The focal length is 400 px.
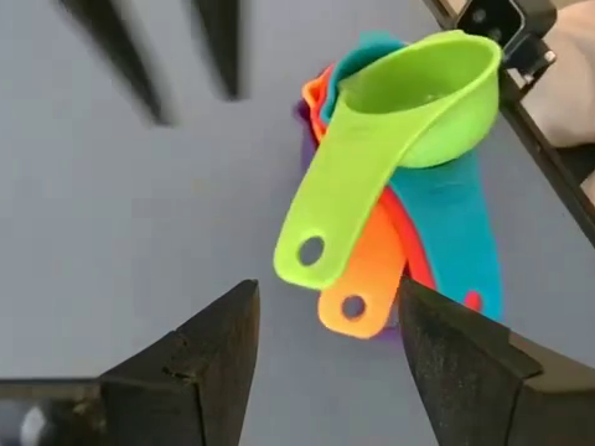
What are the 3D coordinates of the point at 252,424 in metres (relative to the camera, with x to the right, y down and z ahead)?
(-0.022, 0.096, 0.190)

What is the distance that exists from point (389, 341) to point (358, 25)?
0.718ft

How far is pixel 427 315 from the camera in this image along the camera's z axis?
0.285 feet

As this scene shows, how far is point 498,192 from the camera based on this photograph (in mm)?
251

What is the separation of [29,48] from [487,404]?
0.309 meters

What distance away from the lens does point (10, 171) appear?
0.222 metres

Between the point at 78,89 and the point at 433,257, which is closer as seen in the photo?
the point at 433,257

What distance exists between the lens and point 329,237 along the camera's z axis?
0.144 meters

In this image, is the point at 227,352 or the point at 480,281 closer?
the point at 227,352

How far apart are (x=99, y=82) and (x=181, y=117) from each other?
0.057m

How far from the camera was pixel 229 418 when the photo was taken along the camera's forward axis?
0.249 feet

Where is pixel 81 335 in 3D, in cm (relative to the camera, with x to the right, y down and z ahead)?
(-10.7, 5.5, 19.5)

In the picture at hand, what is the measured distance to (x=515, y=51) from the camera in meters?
0.252

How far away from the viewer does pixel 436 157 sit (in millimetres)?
168

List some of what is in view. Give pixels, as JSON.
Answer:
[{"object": "green cup", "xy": [413, 100]}]

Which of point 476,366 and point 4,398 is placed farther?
point 476,366

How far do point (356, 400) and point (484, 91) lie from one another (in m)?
0.152

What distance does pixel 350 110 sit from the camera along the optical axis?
0.165 metres
